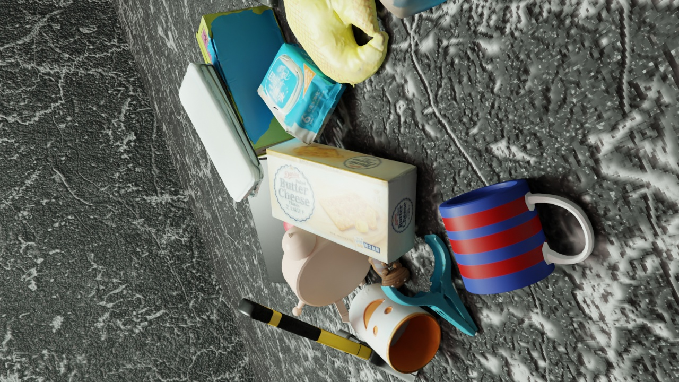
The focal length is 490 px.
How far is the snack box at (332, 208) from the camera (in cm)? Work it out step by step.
Edges: (269, 184), (414, 217)
Real size ≈ 18.9 cm
Size in pixels = √((414 − 269)² + (217 − 184)²) = 149 px
Depth = focal length × real size ÷ size in pixels = 490 × 18.9 ÷ 149 = 62.2 cm
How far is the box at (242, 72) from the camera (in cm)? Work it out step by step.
Edges: (228, 11), (283, 141)
Real size ≈ 22.3 cm
Size in pixels = √((283 − 228)² + (141 − 11)²) = 141 px
Depth = focal length × real size ÷ size in pixels = 490 × 22.3 ÷ 141 = 77.5 cm
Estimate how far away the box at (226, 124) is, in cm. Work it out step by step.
Edges: (188, 66), (250, 193)
Real size ≈ 21.0 cm
Size in pixels = √((250 − 188)² + (193 − 66)²) = 141 px
Depth = focal length × real size ÷ size in pixels = 490 × 21.0 ÷ 141 = 73.0 cm
